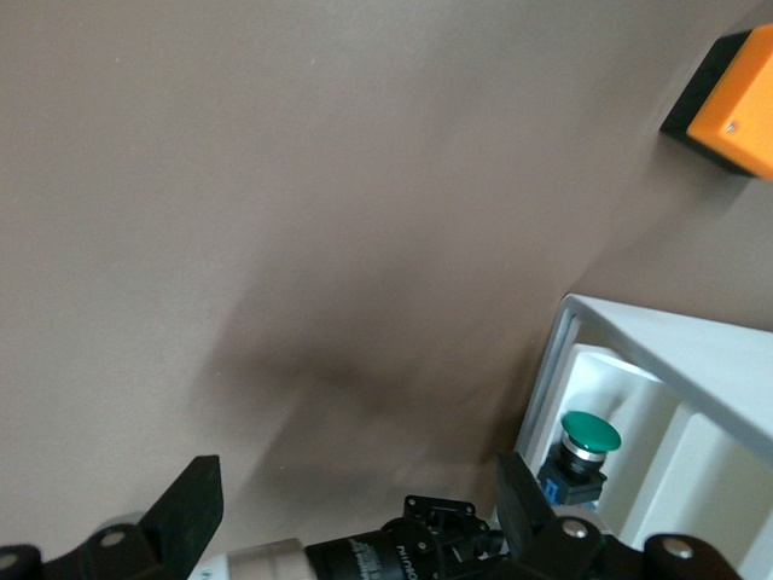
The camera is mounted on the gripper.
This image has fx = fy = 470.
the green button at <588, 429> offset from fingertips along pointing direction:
19.8 centimetres
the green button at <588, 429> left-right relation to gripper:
Right
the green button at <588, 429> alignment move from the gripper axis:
17.2 centimetres right / 7.4 centimetres down
